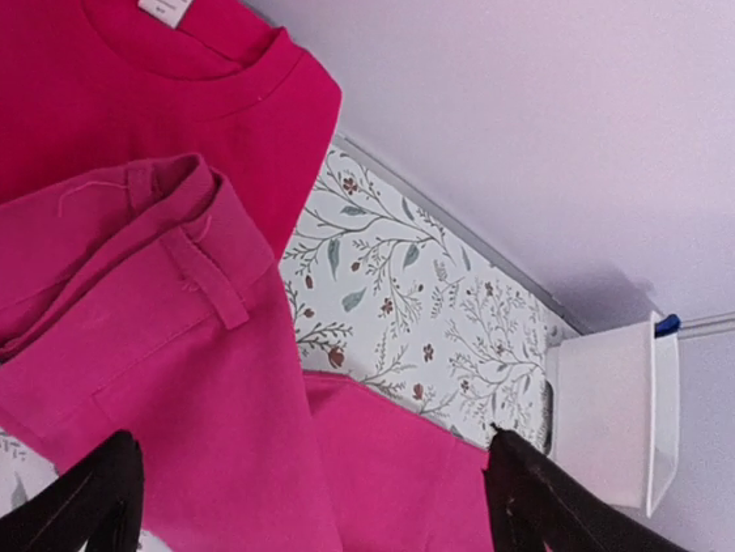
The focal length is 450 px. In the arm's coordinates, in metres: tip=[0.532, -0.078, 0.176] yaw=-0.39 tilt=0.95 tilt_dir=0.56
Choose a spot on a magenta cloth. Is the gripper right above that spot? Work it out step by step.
Magenta cloth: at (38, 80)
Going straight down, the gripper lands at: (153, 405)
Error right in the picture ≈ -0.074 m
Error up in the picture ≈ 0.130 m
Picture right, in the arm's axes = (cos(yaw), sin(yaw)) = (cos(-0.39), sin(-0.39)) = (0.925, -0.380)
Picture up, in the arm's axes = (-sin(yaw), cos(yaw)) = (0.380, 0.925)
Move = error right · picture right + error up · picture up = -0.074 · (0.925, -0.380) + 0.130 · (0.380, 0.925) = (-0.019, 0.148) m
Goal = tip + move = (0.532, -0.078) + (-0.019, 0.148) = (0.513, 0.070) m
Distance to move = √((-0.019)² + 0.148²) = 0.149 m
Lined up (within 0.02 m)? 0.149 ≥ 0.02, so no
